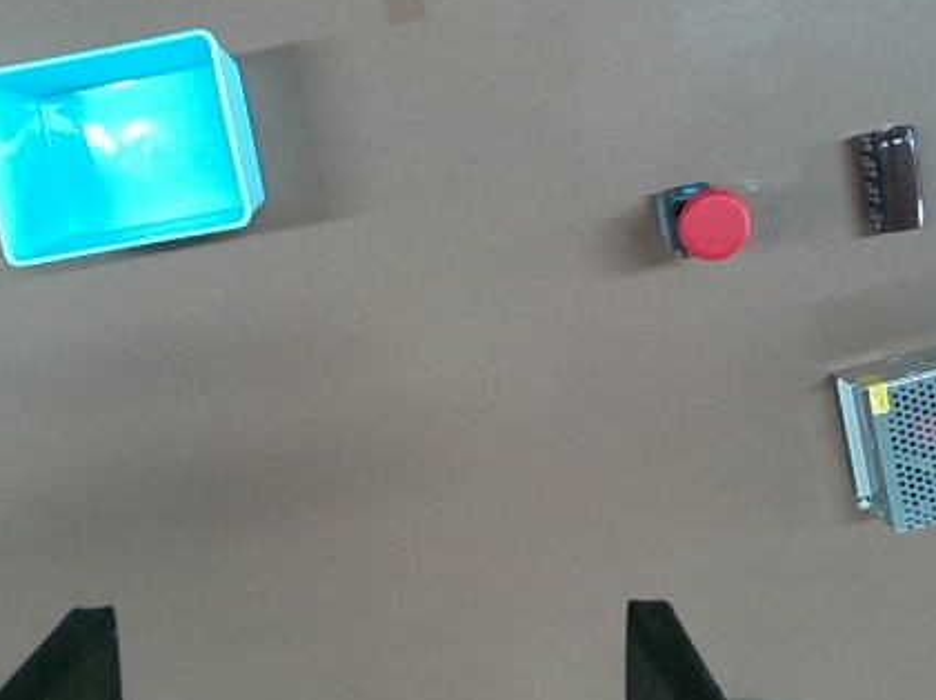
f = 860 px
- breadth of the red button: 39 mm.
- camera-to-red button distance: 472 mm.
